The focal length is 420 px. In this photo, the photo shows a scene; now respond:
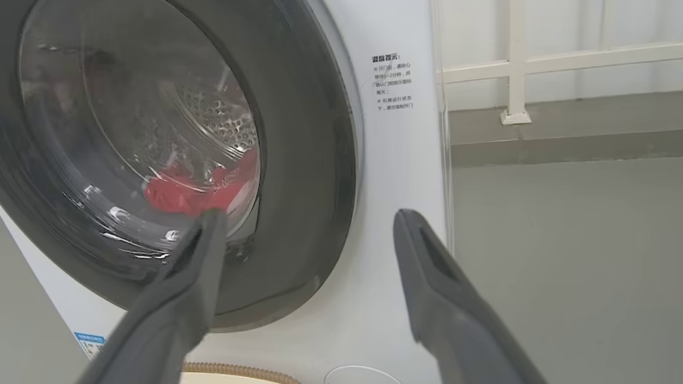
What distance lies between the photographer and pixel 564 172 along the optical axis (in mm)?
921

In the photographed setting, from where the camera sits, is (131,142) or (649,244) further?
(649,244)

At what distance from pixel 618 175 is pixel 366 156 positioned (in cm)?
76.1

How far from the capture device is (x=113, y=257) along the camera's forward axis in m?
0.465

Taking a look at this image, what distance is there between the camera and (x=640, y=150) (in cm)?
90.9

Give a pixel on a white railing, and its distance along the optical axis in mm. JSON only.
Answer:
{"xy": [513, 15], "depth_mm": 858}

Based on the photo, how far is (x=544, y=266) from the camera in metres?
0.716

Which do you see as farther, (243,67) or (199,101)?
(199,101)

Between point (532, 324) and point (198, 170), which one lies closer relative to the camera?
point (198, 170)

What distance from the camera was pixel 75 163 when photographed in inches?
17.96

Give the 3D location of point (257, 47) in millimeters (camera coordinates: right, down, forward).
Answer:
(-58, -101, 283)

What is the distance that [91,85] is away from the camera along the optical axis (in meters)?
0.435

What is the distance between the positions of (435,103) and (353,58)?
6.9 centimetres

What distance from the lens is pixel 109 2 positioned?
0.347 metres

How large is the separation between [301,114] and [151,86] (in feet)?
0.722

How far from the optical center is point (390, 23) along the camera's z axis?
11.38 inches

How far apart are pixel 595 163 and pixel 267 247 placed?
0.828 metres

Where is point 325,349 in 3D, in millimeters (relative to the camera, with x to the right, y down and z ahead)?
(-18, 174, 482)
